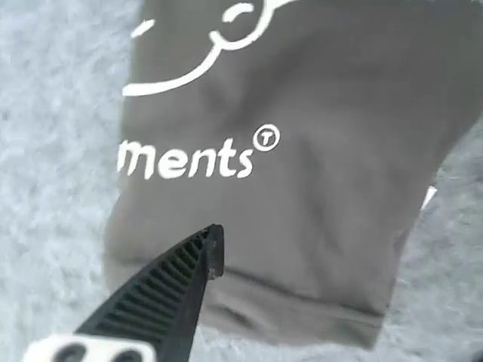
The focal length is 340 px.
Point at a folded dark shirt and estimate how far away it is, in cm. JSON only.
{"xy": [302, 151], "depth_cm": 16.3}
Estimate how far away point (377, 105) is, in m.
0.153
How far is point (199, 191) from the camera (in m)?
0.174
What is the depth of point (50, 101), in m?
0.182
